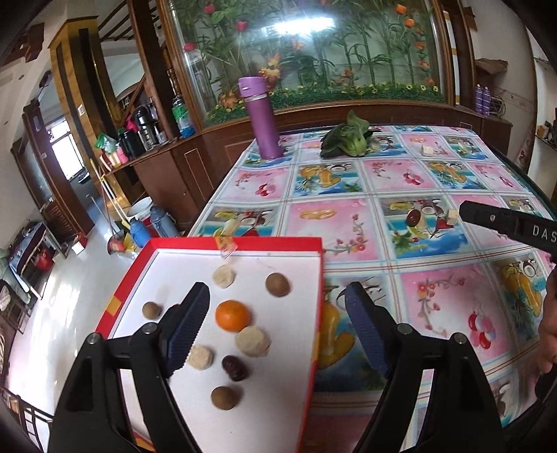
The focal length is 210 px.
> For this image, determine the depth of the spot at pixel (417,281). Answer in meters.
Its depth is about 0.198 meters.
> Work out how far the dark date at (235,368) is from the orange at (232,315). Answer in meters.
~0.048 meters
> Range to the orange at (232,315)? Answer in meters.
Its depth is about 0.179 meters.
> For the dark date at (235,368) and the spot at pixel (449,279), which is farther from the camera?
The spot at pixel (449,279), by depth.
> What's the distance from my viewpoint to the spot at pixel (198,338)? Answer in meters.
Its depth is about 0.191 meters.
